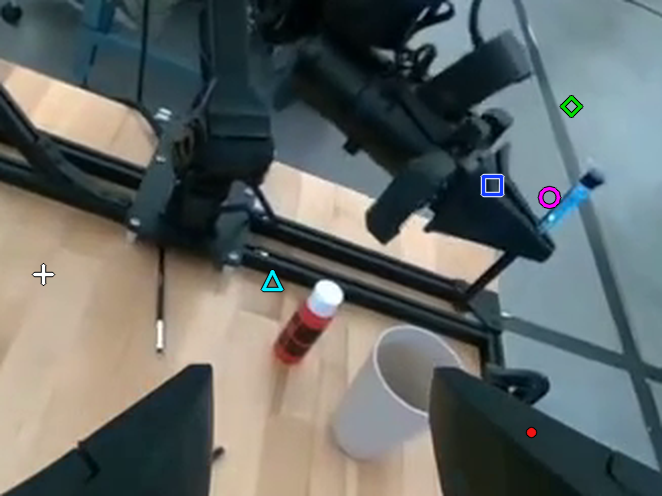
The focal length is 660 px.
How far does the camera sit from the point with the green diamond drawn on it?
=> Depth: 3538 mm.
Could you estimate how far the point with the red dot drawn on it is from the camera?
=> Roughly 81 mm.
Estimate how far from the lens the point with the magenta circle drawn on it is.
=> 2821 mm or so.
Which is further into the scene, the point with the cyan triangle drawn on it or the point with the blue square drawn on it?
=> Looks like the point with the cyan triangle drawn on it.
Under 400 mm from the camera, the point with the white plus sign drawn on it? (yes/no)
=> No.
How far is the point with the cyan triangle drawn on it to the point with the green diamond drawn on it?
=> Roughly 3192 mm.
